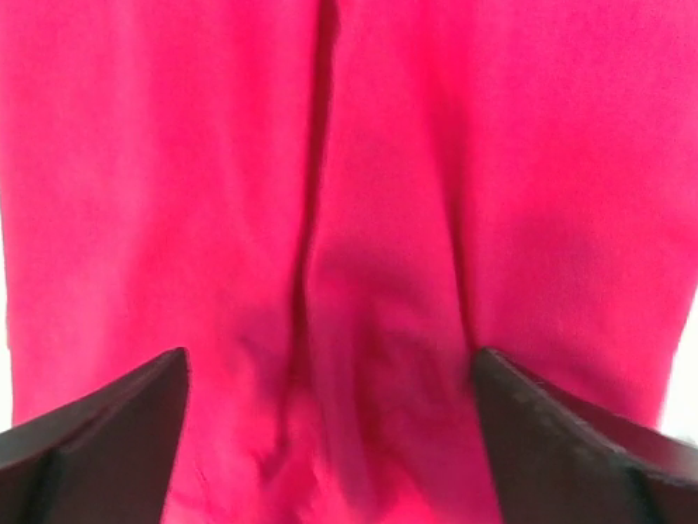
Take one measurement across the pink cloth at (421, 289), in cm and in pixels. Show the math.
True span ≈ 19.4 cm
Opposite edges: (9, 289), (693, 289)
Span in the image = 693 - 9 = 684 px
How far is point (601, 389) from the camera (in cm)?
13.9
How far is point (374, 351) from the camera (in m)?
0.149
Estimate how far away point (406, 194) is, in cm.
13.6
